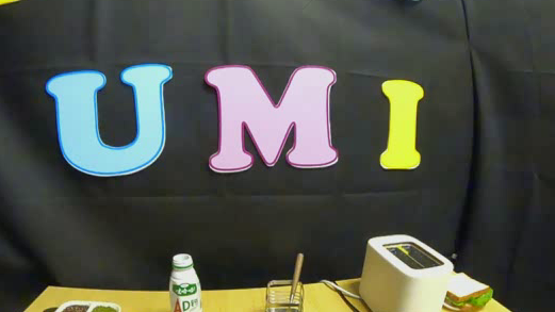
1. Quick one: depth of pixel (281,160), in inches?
It's about 36.3 in away.
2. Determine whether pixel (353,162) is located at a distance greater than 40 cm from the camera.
yep
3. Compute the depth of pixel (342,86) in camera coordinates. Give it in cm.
That's 94.1 cm.
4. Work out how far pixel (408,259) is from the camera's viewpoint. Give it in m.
0.651 m or so.
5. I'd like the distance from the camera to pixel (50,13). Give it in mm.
The depth is 705 mm.
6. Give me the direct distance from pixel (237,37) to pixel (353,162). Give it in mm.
It comes to 501 mm.
